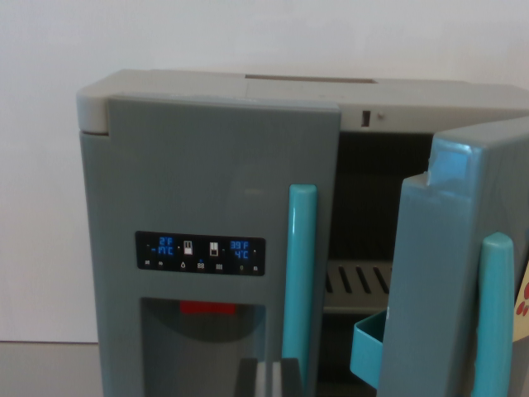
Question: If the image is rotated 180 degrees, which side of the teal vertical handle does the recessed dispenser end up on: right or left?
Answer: right

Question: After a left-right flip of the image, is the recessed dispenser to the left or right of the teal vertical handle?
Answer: right

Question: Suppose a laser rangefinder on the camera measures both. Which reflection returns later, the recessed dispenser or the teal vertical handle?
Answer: the recessed dispenser

